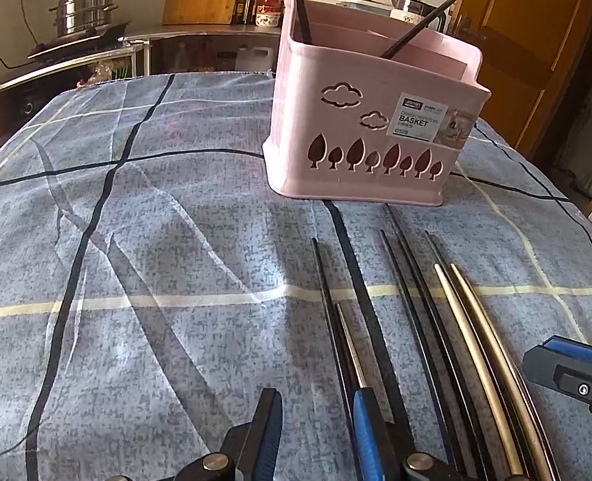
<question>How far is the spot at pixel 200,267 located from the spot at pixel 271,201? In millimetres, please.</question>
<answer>71mm</answer>
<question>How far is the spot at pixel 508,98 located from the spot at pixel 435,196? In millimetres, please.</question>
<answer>1562mm</answer>
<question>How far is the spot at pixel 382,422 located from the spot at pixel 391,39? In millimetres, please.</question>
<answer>246mm</answer>
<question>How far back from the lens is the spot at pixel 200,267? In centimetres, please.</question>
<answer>17.6cm</answer>
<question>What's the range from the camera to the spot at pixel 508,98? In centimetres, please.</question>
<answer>131.7cm</answer>
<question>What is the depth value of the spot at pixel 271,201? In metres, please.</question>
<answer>0.224m</answer>
